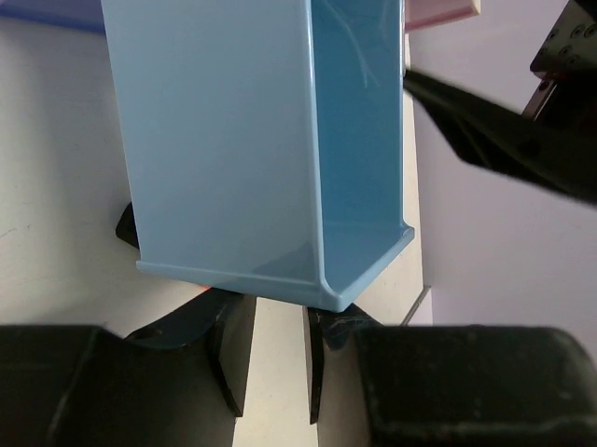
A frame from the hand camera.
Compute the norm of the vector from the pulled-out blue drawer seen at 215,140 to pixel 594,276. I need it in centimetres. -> around 81.1cm
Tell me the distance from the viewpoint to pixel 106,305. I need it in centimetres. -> around 19.8cm
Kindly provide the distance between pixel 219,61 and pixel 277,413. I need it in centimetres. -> around 32.4cm
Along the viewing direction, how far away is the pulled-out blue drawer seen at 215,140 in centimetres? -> around 9.7cm
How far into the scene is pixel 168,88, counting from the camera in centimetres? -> around 10.1cm
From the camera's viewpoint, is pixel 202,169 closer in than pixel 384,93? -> yes
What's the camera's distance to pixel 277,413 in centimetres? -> around 33.5cm
